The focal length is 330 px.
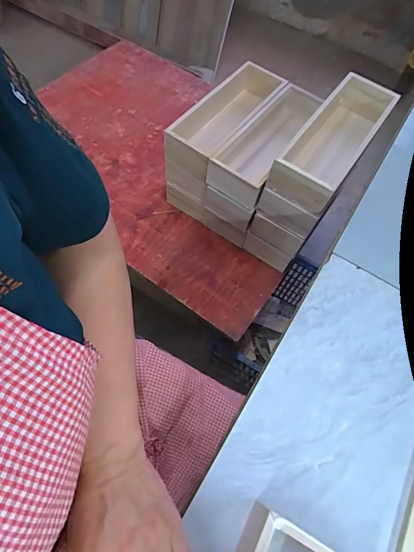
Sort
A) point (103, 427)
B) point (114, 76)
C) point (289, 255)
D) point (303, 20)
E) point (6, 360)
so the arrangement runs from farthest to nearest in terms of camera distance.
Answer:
point (303, 20)
point (114, 76)
point (289, 255)
point (103, 427)
point (6, 360)

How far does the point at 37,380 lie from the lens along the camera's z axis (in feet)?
0.492

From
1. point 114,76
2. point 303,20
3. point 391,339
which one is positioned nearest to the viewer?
point 391,339

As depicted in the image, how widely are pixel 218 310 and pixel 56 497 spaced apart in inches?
19.58

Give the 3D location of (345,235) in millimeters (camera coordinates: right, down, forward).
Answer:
(192, -56, 463)

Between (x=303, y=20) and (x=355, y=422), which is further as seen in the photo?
(x=303, y=20)

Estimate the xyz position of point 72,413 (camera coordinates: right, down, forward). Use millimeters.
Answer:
(-68, 69, 169)

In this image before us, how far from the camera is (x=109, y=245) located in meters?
0.275

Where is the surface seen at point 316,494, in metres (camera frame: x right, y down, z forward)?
(0.106, 0.211, 0.323)

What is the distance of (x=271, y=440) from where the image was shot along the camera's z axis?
34.1cm

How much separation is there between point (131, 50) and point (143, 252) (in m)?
0.736

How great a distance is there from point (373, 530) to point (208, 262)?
492mm

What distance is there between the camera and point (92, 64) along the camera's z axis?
98.9 cm

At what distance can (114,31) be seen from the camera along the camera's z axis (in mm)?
1677

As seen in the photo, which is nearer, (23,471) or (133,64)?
(23,471)

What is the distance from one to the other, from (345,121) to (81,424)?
675 millimetres

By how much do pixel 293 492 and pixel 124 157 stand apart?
748 mm

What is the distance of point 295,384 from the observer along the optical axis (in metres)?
0.368

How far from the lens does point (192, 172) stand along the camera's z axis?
0.628 metres

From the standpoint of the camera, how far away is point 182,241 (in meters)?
0.714

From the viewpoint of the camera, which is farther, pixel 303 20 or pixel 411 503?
pixel 303 20

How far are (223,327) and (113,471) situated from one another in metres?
0.381

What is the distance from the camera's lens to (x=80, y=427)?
175 mm
